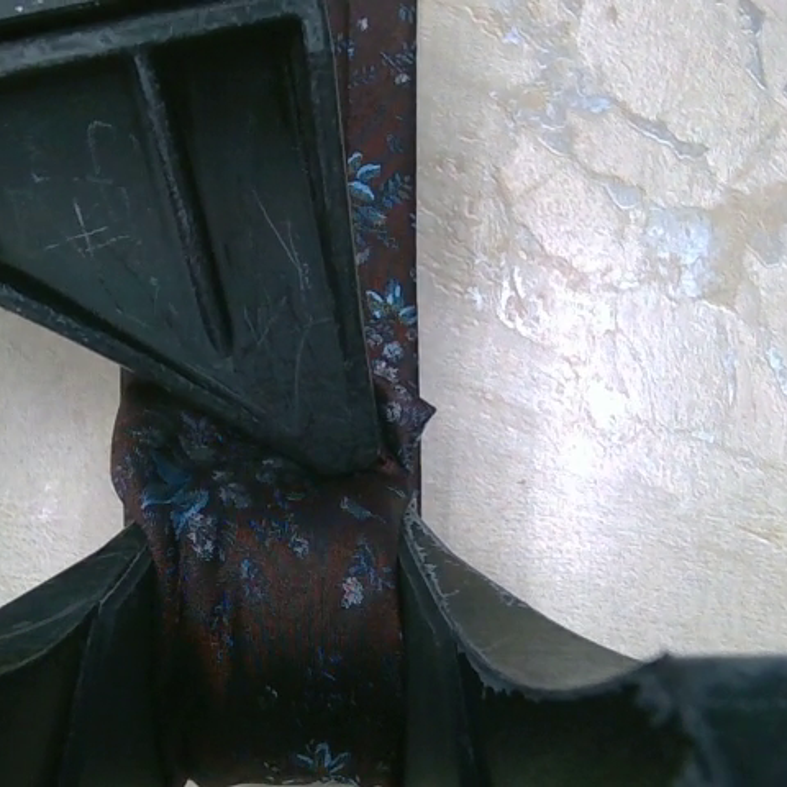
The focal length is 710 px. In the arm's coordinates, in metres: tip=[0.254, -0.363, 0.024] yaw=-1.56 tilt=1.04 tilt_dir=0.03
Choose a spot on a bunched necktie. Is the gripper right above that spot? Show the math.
Bunched necktie: at (276, 655)
Where the gripper would land: (288, 513)
Error right in the picture ≈ 0.001 m
Error up in the picture ≈ -0.023 m
Picture right, in the arm's axes = (cos(yaw), sin(yaw)) = (cos(-1.56), sin(-1.56)) = (0.011, -1.000)
Picture up, in the arm's axes = (-sin(yaw), cos(yaw)) = (1.000, 0.011)
Move = error right * picture right + error up * picture up = 0.001 * (0.011, -1.000) + (-0.023) * (1.000, 0.011) = (-0.023, -0.001) m
New position = tip + move = (0.254, -0.363) + (-0.023, -0.001) = (0.231, -0.364) m
Length of the move = sqrt((-0.023)^2 + (-0.001)^2) = 0.023 m
Lined up (within 0.02 m)? 0.023 >= 0.02, so no
